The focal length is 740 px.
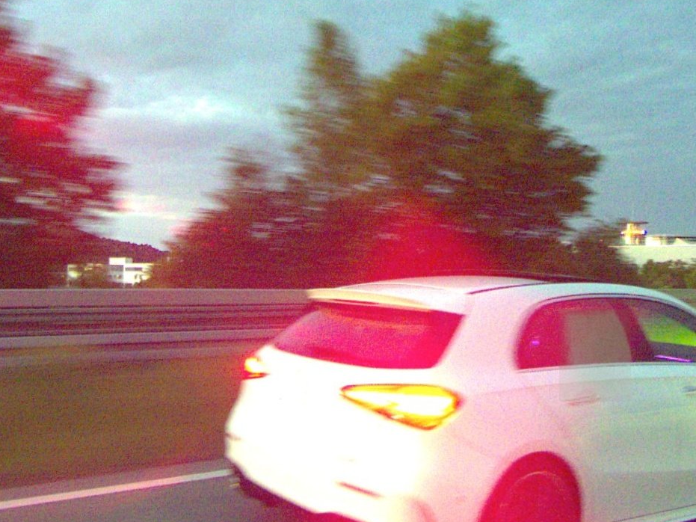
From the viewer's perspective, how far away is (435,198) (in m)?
28.3

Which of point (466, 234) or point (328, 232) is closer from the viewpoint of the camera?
point (328, 232)

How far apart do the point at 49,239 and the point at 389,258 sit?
12.6m

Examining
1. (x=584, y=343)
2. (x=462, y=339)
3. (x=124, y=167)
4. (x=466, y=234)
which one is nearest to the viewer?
(x=462, y=339)

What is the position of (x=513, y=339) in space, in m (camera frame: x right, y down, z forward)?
(0.75, 0.35, 3.53)

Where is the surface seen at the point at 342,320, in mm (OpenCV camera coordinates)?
(-29, 238, 3097)

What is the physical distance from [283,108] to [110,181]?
21.9 ft

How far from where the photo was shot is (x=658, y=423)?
4026mm

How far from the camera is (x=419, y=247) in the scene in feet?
94.5

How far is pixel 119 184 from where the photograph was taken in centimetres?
2064

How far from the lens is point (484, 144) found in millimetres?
29757

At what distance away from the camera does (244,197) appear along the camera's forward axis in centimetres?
2434

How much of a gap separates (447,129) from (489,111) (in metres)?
1.56

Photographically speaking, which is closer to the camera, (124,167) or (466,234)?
(124,167)

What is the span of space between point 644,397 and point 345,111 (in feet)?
71.3

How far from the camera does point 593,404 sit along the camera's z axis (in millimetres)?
3727

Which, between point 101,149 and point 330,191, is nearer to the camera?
point 101,149

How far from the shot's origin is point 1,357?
271 inches

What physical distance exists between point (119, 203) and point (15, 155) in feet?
10.8

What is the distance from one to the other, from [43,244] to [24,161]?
2.38 m

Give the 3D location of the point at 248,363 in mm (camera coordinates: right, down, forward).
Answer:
(-378, 374, 2757)

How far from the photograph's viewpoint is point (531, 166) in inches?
1179

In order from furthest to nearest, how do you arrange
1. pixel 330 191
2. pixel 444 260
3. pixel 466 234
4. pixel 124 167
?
pixel 466 234 → pixel 444 260 → pixel 330 191 → pixel 124 167
